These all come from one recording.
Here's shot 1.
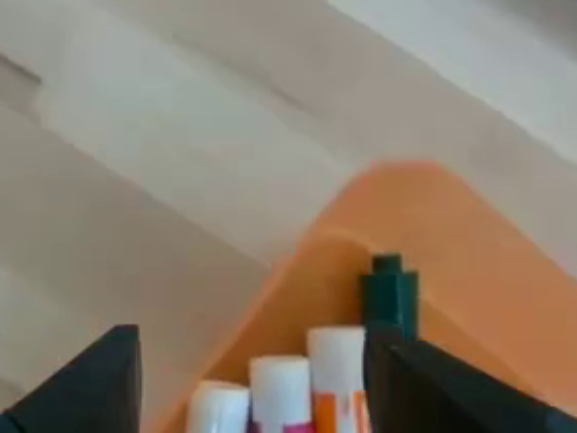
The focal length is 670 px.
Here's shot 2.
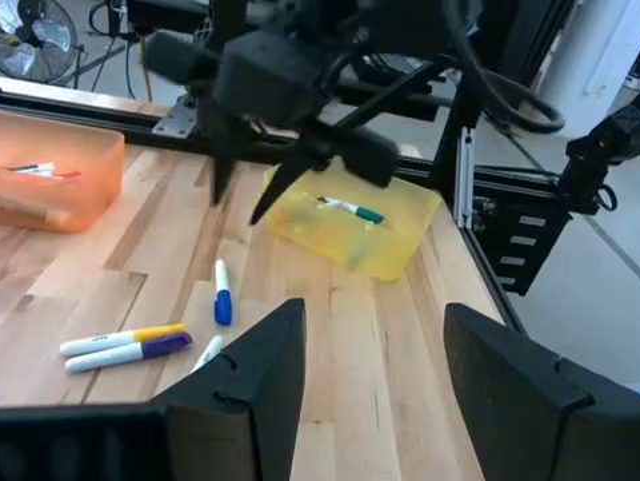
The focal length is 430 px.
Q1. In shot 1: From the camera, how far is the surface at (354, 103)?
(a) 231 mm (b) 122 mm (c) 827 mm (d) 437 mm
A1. a

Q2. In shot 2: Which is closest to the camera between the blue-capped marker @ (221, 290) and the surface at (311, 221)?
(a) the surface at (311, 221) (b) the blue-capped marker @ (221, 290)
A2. b

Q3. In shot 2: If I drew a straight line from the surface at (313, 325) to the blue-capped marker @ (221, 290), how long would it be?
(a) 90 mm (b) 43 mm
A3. a

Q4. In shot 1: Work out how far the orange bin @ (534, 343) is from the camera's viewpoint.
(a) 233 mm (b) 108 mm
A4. a

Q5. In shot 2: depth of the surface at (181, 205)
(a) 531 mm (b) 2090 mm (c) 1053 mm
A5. a

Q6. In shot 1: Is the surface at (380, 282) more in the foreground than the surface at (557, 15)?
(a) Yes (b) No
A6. a

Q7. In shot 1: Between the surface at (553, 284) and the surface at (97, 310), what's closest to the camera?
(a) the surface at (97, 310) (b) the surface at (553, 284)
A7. a

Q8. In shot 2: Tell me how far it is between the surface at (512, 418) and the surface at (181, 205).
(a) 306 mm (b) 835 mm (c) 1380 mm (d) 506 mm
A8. d

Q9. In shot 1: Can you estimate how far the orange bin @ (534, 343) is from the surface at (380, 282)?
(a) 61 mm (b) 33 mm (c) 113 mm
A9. a

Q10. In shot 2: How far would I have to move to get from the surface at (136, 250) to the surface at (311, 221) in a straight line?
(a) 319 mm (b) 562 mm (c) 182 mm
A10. c

